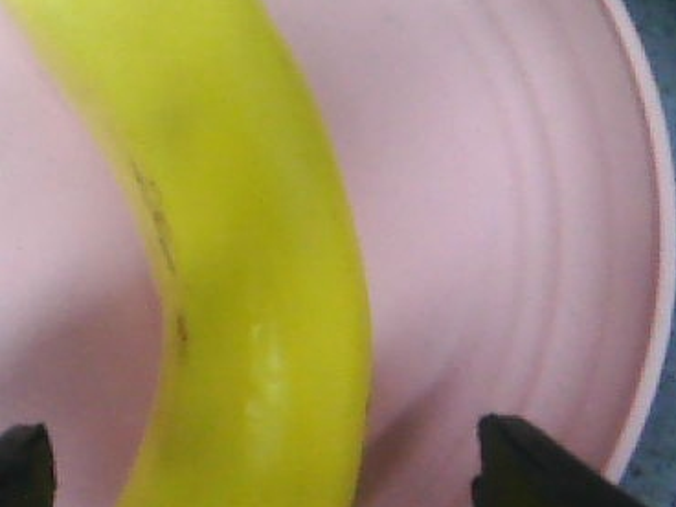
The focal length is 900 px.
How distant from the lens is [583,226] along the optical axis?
18.4 cm

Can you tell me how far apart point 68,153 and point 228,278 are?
0.205ft

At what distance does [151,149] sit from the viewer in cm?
14.5

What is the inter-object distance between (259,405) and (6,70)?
0.312 feet

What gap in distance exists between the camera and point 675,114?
8.18 inches

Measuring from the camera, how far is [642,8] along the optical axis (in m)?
0.210

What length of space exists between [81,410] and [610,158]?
114 millimetres

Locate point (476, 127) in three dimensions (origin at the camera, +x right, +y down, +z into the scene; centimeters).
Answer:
(2.8, -2.6, 19.0)

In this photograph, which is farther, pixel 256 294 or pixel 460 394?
pixel 460 394

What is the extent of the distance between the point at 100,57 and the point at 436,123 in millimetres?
73

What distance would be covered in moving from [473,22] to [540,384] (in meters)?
0.074

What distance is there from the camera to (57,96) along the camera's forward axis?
184mm

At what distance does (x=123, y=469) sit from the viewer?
0.171 metres

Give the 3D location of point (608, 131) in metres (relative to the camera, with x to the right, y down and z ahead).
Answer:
(0.052, -0.024, 0.183)

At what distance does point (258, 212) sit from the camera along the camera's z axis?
0.140m

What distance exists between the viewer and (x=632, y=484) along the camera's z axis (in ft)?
0.626

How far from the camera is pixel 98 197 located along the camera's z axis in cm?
18.3

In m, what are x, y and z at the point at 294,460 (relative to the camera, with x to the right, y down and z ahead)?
(-0.007, 0.031, 0.137)

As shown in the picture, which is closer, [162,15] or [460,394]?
[162,15]

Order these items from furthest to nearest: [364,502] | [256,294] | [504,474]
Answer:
1. [364,502]
2. [256,294]
3. [504,474]

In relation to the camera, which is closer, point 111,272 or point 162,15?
point 162,15

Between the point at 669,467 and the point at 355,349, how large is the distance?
86 millimetres

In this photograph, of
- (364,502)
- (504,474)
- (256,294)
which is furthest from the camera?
(364,502)
